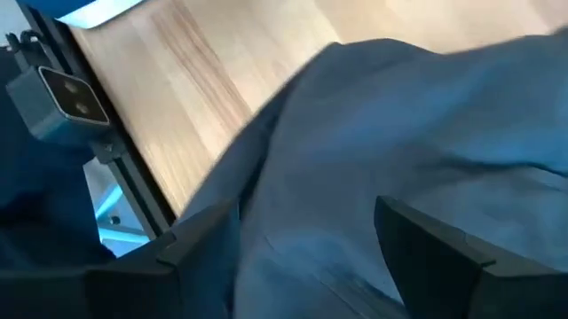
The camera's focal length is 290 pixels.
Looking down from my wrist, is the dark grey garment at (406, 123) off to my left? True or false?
false
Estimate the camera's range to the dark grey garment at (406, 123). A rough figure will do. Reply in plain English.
0.20m, roughly.
